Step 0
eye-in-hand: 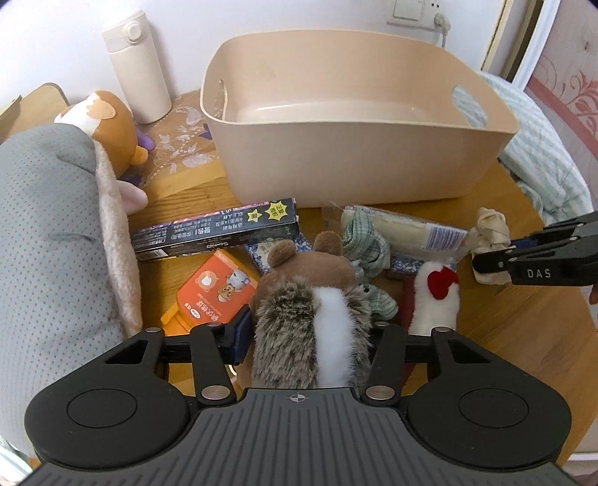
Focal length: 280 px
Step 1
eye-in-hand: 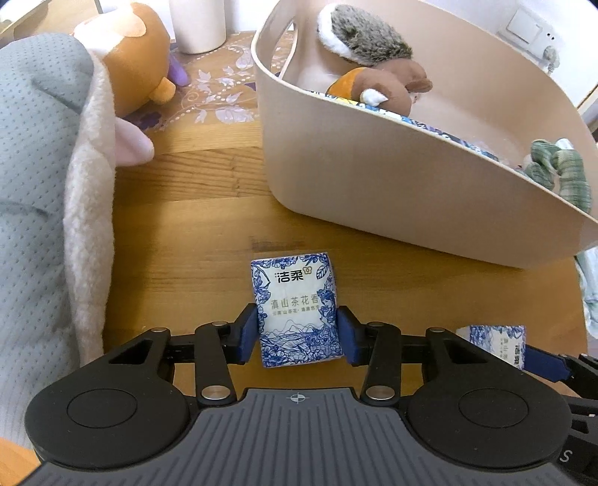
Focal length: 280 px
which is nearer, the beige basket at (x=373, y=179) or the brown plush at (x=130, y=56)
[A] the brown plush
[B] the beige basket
[B]
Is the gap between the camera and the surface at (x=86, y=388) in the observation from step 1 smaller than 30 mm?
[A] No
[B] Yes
[A]
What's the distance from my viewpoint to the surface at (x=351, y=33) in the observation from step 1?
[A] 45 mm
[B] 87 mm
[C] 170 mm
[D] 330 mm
[C]
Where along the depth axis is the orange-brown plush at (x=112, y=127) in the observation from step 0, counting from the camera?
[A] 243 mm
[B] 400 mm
[A]
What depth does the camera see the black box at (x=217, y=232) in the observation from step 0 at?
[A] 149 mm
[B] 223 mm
[B]
